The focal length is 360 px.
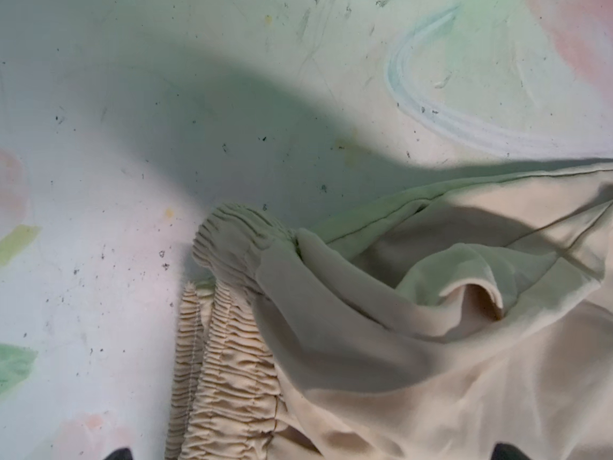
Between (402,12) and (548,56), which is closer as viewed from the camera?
(402,12)

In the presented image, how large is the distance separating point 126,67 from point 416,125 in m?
0.173

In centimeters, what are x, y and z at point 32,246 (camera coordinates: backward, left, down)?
(-18.0, 13.5, 0.8)

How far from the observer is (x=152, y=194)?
19.5 centimetres

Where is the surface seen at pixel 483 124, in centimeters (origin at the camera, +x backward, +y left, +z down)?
(-25.7, -12.5, -6.9)

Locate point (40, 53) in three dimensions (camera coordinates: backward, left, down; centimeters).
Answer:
(-18.1, 12.8, -7.9)

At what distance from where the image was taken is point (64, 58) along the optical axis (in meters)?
0.184

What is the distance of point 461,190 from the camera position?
24.1 cm

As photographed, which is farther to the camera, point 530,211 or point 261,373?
point 530,211

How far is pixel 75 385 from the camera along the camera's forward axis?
18.5cm

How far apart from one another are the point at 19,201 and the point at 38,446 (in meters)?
0.116

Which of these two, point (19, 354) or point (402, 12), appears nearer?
point (19, 354)

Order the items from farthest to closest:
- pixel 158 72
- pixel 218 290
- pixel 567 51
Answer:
pixel 567 51 > pixel 158 72 > pixel 218 290

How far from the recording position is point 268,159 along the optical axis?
213 millimetres

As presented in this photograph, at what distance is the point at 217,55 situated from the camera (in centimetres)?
20.5

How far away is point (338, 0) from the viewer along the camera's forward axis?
224mm

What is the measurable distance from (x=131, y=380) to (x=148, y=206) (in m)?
0.088

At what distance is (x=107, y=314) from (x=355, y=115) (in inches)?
6.98

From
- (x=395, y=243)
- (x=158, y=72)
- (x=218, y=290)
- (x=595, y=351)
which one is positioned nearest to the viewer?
(x=218, y=290)

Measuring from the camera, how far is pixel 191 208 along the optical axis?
0.201 m

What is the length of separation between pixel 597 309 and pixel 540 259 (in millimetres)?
99

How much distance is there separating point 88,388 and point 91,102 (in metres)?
0.137

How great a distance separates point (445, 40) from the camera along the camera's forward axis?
0.811ft
